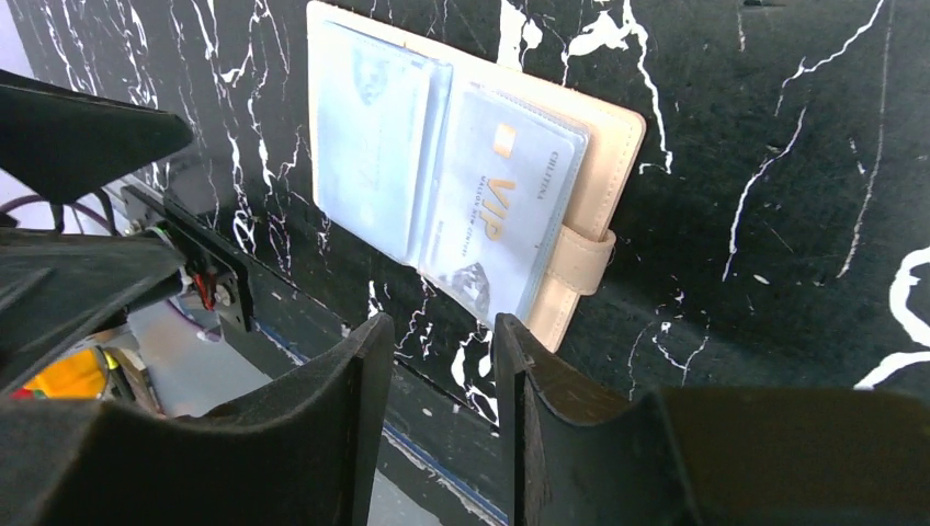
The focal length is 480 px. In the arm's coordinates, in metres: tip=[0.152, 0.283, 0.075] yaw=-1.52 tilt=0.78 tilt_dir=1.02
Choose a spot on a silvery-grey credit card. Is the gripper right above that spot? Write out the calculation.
Silvery-grey credit card: pixel (511, 150)
Going straight down, the gripper lands at: (521, 270)
Offset right in the image: about -0.008 m
Offset up in the image: about 0.044 m
Image right, in the arm's axes = (cos(yaw), sin(yaw)) = (cos(-1.52), sin(-1.52)) = (0.051, -0.999)
Image up, in the arm's axes = (-sin(yaw), cos(yaw)) = (0.999, 0.051)
Move = offset right * image right + offset up * image up = -0.008 * (0.051, -0.999) + 0.044 * (0.999, 0.051) = (0.044, 0.010) m
Goal = tip + move = (0.152, 0.283) + (0.044, 0.010) = (0.196, 0.293) m
Length of the move = sqrt(0.044^2 + 0.010^2) = 0.045 m
Lined up (within 0.02 m)? 0.045 >= 0.02, so no
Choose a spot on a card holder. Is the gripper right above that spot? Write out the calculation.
Card holder: pixel (483, 93)
Going straight down, the gripper lands at: (521, 270)
Offset right in the image: about -0.023 m
Offset up in the image: about 0.062 m
Image right, in the arm's axes = (cos(yaw), sin(yaw)) = (cos(-1.52), sin(-1.52)) = (0.051, -0.999)
Image up, in the arm's axes = (-sin(yaw), cos(yaw)) = (0.999, 0.051)
Move = offset right * image right + offset up * image up = -0.023 * (0.051, -0.999) + 0.062 * (0.999, 0.051) = (0.061, 0.026) m
Goal = tip + move = (0.152, 0.283) + (0.061, 0.026) = (0.213, 0.309) m
Length of the move = sqrt(0.061^2 + 0.026^2) = 0.066 m
Lined up (within 0.02 m)? 0.066 >= 0.02, so no
